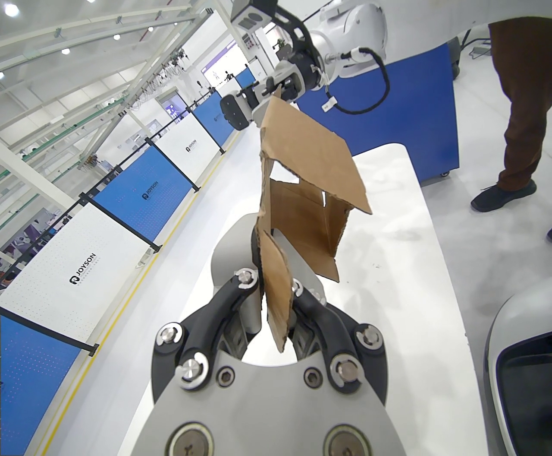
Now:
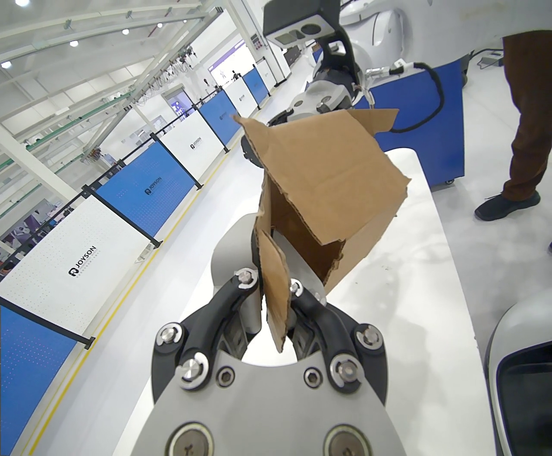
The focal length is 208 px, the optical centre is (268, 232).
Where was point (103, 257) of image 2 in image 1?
[103, 264]
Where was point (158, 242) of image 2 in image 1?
[158, 247]
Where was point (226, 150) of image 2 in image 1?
[221, 151]
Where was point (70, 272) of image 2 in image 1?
[71, 280]
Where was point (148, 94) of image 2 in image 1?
[142, 99]
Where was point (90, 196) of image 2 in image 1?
[88, 203]
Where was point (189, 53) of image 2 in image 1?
[181, 56]
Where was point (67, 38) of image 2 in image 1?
[58, 46]
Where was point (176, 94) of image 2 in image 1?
[170, 97]
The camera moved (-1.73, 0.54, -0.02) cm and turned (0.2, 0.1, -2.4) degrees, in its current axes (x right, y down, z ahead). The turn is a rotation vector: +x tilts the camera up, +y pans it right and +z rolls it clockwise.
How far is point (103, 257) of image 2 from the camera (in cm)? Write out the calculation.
Same point in image 1: (103, 264)
Lens distortion: too large to triangulate
Estimated depth ≈ 232.7 cm
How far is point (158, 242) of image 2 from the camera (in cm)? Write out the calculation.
Same point in image 1: (158, 247)
Lens distortion: small
With the camera's turn undone = (158, 247) rotated by (-0.2, -0.1, 2.4) degrees = (157, 243)
Shift in x = 157 − 158 = -1 px, too small to triangulate
Estimated depth ≈ 284.1 cm
